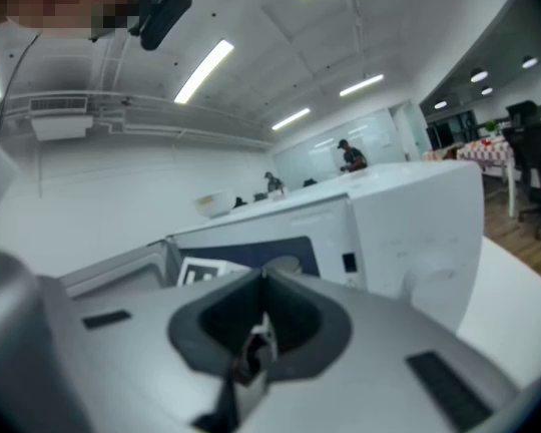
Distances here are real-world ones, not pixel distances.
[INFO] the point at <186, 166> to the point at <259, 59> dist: 2.9 meters.
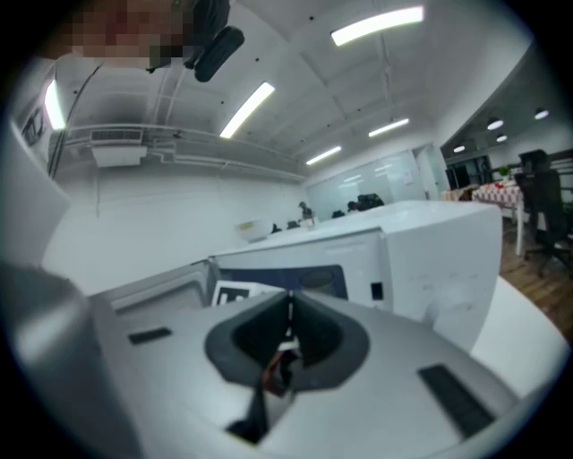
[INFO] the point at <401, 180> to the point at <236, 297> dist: 5.4 meters.
